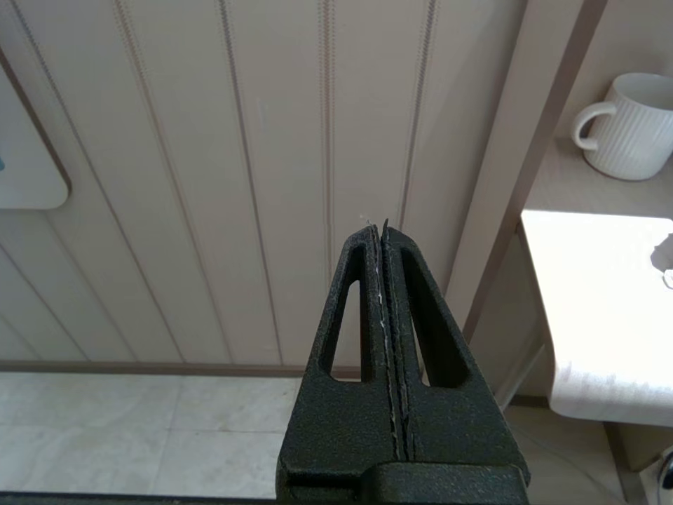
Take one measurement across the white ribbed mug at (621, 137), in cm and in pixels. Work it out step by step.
True size ≈ 12.5 cm
Opposite edges: (601, 171), (660, 76)
Size in the image = √((660 - 601)² + (171 - 76)²) = 112 px
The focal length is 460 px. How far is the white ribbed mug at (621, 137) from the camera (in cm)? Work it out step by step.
Distance = focal length × true size / size in the image = 460 × 12.5 / 112 = 51.3 cm
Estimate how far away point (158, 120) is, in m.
0.638
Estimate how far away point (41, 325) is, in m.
1.015
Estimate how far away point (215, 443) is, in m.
1.012
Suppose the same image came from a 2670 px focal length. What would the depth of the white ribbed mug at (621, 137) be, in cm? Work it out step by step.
Distance = focal length × true size / size in the image = 2670 × 12.5 / 112 = 298.0 cm
